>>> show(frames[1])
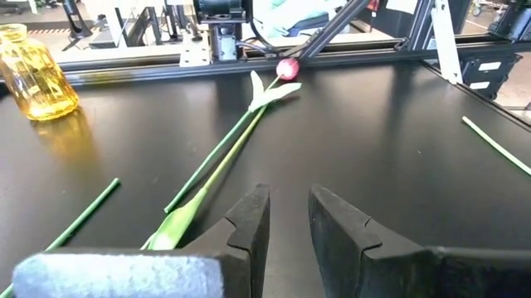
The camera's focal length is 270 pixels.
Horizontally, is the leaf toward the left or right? Left.
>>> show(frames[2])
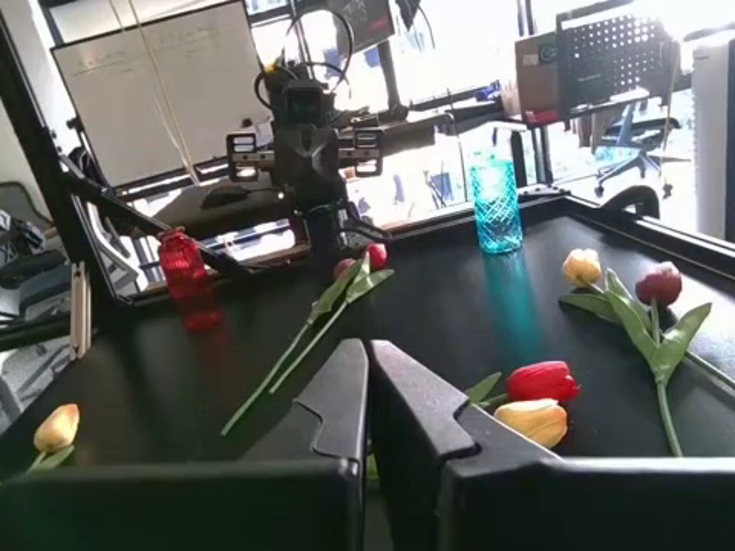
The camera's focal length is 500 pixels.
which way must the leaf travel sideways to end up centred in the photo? Left.
